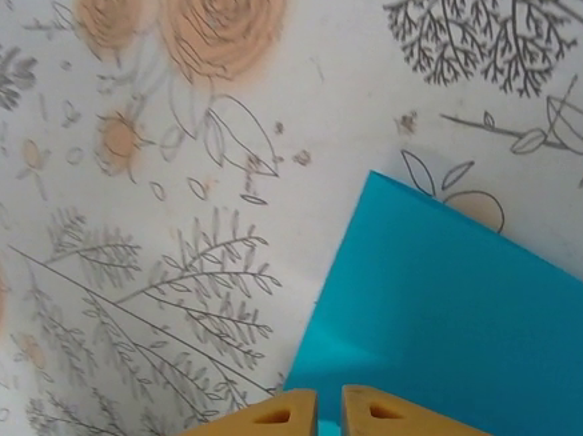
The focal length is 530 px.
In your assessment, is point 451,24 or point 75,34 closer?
point 451,24

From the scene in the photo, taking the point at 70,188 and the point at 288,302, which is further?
the point at 70,188

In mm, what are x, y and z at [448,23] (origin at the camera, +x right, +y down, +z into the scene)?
(28, -35, 93)

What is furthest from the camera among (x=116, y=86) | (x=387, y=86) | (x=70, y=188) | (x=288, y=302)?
(x=70, y=188)

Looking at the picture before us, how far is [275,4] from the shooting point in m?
0.12

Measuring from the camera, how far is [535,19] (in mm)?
84

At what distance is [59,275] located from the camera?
18.7cm

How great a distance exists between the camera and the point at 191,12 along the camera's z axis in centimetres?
13.0

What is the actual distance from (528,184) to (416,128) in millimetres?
23

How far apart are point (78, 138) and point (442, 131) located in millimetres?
118

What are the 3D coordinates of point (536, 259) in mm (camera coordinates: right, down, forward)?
(42, 7, 88)

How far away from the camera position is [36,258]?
7.64 inches

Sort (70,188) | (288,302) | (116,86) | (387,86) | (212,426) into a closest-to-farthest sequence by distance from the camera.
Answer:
(212,426)
(387,86)
(288,302)
(116,86)
(70,188)

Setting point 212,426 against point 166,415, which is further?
point 166,415

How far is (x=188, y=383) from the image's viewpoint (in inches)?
6.03

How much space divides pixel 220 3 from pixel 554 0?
0.07 metres

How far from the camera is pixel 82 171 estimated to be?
0.553 feet

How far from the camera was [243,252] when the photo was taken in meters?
0.13

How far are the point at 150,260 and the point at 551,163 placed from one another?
11.1cm

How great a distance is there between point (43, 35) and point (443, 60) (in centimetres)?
13.3

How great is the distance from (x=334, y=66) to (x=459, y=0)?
28 millimetres

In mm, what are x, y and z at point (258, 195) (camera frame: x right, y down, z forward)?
(-8, -5, 126)

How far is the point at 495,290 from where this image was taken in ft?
0.29
